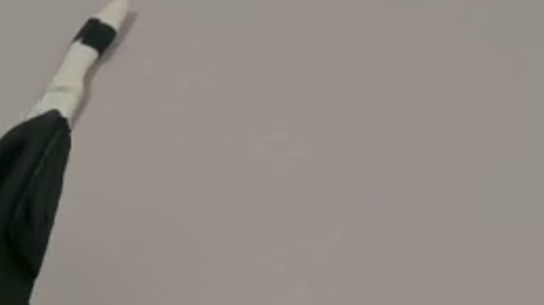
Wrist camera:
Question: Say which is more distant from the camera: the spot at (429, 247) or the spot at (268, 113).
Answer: spot at (268, 113)

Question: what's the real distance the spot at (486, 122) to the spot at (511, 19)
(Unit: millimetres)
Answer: 109

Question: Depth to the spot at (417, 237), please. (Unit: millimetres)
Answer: 357

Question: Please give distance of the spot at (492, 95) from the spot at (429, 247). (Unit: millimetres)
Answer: 128

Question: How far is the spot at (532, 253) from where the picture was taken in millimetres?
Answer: 348

